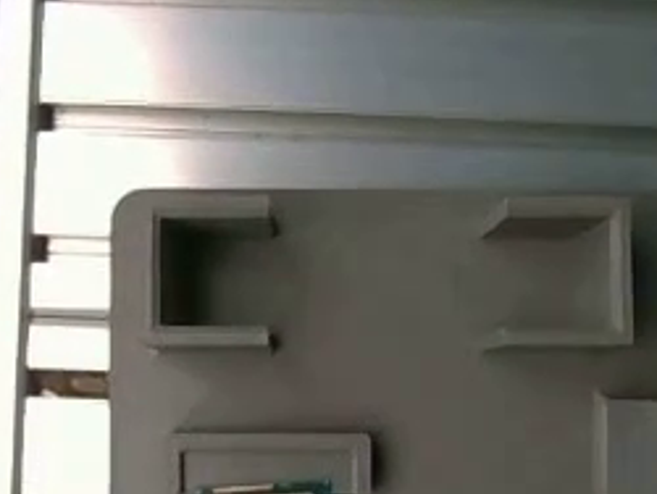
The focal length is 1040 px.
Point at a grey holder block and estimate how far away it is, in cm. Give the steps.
Pixel: (201, 458)
Edges: (172, 465), (371, 465)
Size in pixels = 371 − 172 = 199 px
Actual size ≈ 5.6 cm
Distance from the camera = focal length × actual size ÷ size in pixels = 1040 × 5.6 ÷ 199 = 29.3 cm
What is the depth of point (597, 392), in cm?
30.4
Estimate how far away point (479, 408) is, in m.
0.30
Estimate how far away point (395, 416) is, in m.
0.30
